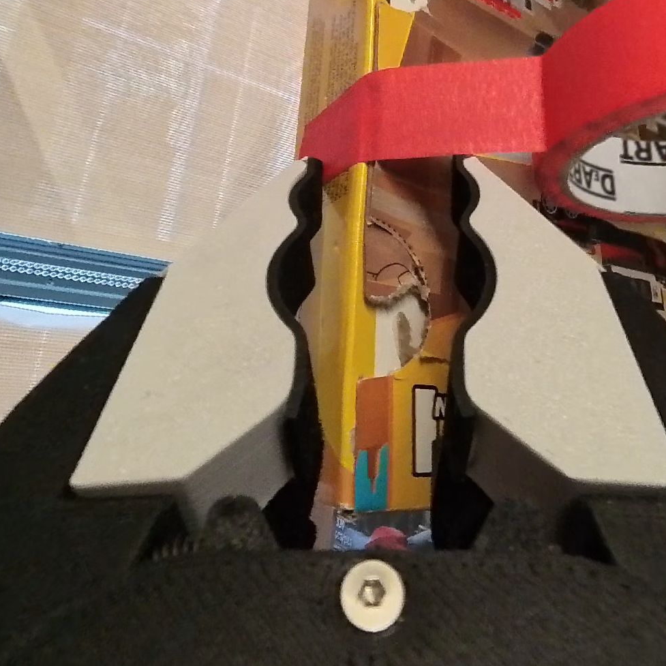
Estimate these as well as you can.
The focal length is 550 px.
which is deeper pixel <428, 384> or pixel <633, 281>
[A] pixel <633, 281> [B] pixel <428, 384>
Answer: A
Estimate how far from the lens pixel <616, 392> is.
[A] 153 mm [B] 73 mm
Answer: B
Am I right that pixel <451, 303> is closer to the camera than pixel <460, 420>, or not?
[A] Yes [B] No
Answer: B
